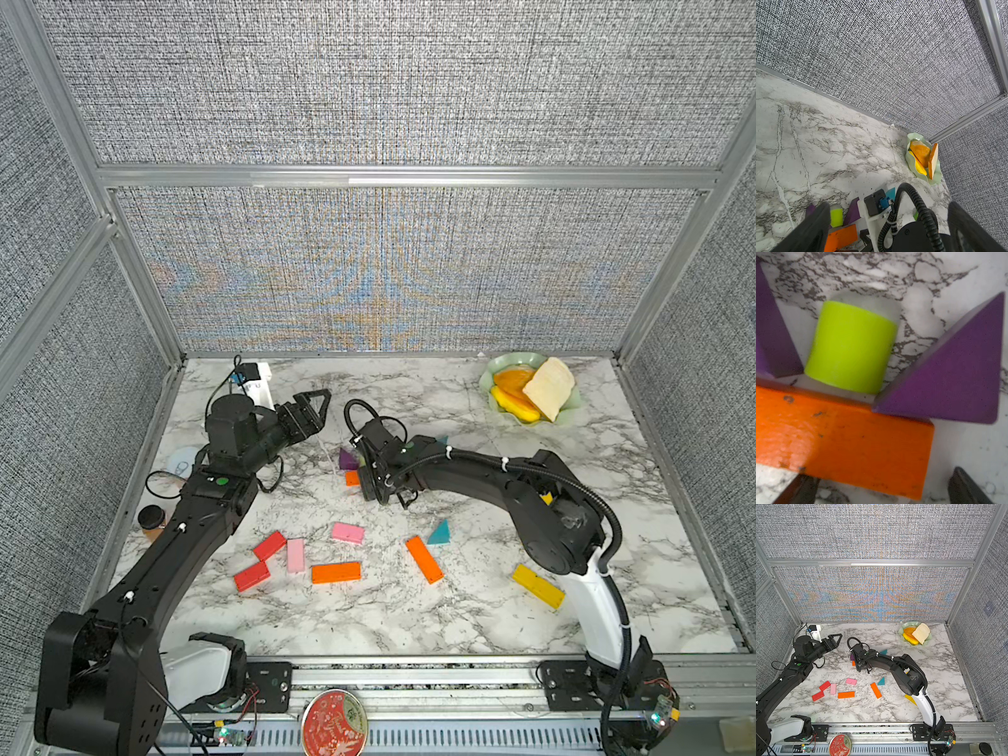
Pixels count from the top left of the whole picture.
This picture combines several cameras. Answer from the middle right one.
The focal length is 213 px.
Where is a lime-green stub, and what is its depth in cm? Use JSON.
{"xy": [850, 346], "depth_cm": 8.2}
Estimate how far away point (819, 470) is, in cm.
8.3
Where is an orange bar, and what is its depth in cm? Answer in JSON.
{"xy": [817, 437], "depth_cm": 8.3}
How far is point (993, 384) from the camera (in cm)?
6.8
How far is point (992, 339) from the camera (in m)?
0.07
